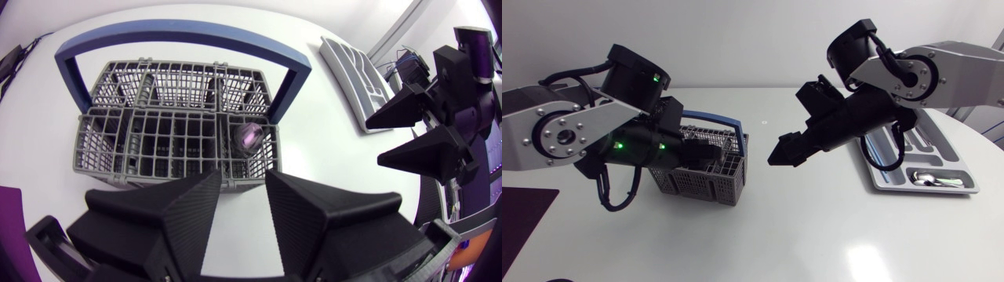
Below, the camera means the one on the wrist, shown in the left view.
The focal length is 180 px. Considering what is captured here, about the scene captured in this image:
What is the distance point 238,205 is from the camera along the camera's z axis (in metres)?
0.258

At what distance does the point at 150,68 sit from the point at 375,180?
0.547 meters

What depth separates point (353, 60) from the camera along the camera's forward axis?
21.46 inches

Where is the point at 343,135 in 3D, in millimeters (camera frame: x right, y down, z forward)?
(250, 20, 394)

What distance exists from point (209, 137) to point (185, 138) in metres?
0.023

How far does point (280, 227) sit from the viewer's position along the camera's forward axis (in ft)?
0.245

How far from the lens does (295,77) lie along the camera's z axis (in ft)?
0.442

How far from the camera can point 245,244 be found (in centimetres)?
23.1

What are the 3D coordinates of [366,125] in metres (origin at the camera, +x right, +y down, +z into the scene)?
(0.148, -0.002, 0.177)

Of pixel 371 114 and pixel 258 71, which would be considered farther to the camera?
pixel 371 114

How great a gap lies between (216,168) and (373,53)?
100.4 cm

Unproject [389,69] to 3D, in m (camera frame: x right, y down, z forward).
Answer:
(1.205, -0.484, 1.042)

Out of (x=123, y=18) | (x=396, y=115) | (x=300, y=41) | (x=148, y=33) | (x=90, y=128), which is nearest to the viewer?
(x=148, y=33)

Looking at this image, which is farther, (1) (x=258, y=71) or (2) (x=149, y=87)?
(1) (x=258, y=71)

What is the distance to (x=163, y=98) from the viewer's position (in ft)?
0.555

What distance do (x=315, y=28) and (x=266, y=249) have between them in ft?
2.712

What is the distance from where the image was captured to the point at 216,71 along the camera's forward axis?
0.720 feet

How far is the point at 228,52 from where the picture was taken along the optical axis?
1.344ft

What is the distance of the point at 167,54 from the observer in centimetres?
35.8

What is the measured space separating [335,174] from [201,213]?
1.130 feet

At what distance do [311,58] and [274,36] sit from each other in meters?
0.137

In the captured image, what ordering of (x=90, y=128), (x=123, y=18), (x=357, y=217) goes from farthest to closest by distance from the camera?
(x=123, y=18), (x=90, y=128), (x=357, y=217)

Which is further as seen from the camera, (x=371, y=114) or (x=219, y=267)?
(x=371, y=114)
